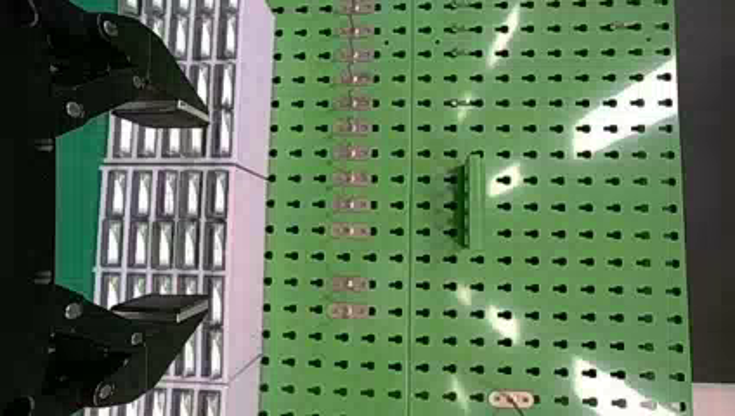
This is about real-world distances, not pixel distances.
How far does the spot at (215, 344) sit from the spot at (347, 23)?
I'd say 63.3 cm.
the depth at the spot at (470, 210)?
It's roughly 62.4 cm from the lens.
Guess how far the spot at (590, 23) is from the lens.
Somewhere near 70.9 cm.
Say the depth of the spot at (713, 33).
Close to 76.2 cm.
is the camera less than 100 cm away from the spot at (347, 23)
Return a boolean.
true
